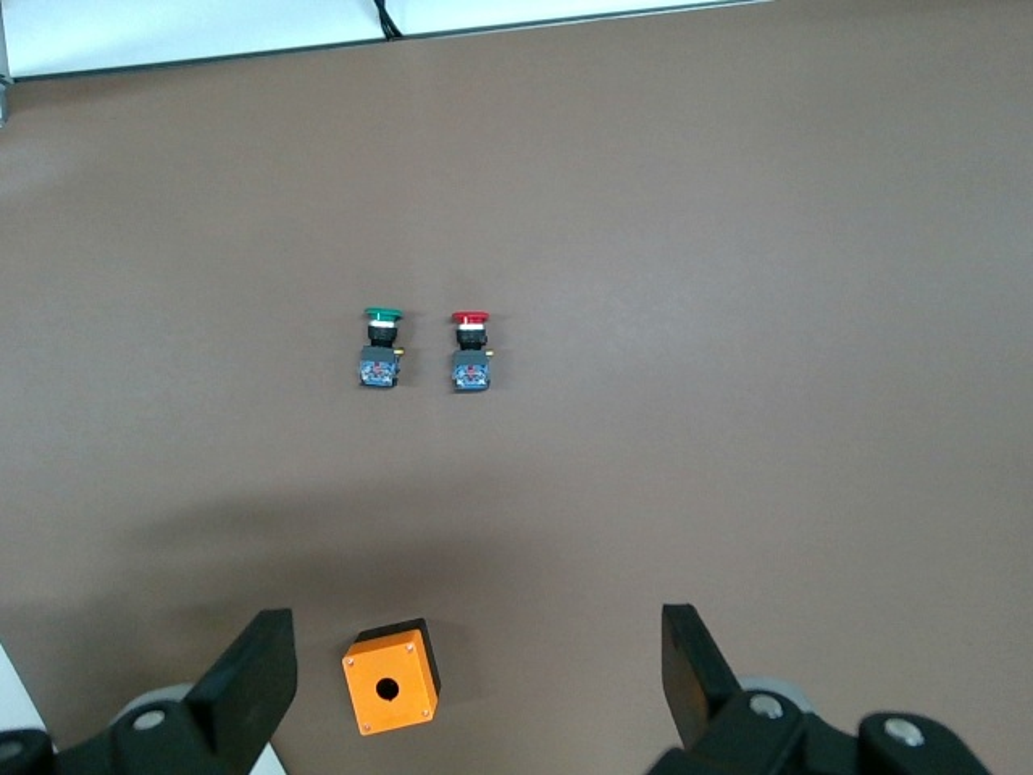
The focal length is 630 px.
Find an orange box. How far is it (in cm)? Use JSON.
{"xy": [389, 662], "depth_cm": 59.1}
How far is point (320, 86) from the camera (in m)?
0.64
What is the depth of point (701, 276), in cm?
64.4
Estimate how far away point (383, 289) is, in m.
0.65
